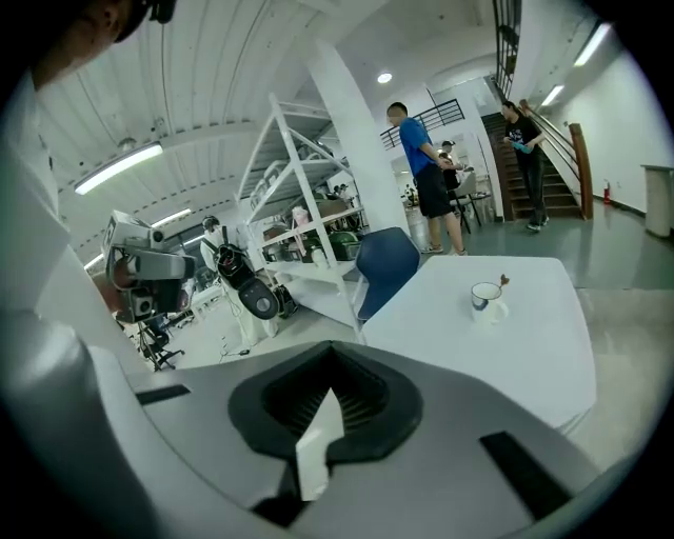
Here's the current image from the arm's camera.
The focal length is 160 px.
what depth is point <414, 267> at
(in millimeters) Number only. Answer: 1054
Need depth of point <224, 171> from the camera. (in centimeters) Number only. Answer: 291.0
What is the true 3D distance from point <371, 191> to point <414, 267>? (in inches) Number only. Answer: 26.1
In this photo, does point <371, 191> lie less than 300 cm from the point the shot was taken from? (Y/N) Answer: Y
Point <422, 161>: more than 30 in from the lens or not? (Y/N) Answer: Y
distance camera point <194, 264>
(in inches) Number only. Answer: 6.0
